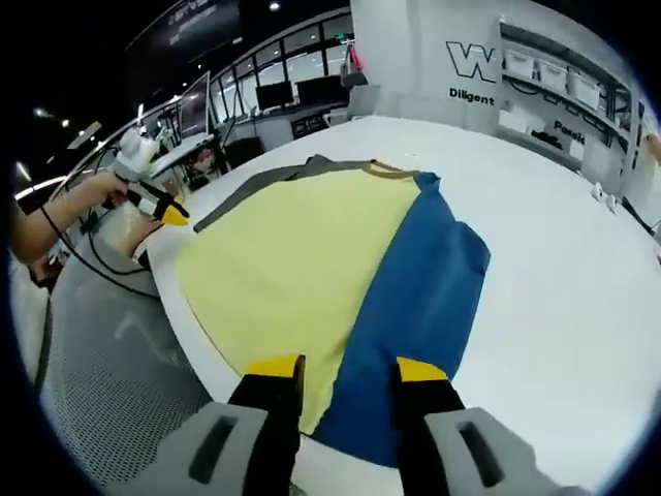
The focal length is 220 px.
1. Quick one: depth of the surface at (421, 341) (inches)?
6.7 in
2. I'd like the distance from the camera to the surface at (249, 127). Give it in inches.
83.7 in
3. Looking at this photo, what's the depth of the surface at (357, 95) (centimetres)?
187.2 cm
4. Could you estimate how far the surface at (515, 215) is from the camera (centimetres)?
28.6 cm
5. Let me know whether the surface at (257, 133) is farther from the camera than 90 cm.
yes
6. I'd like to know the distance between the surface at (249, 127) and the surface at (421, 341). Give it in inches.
112.0 in
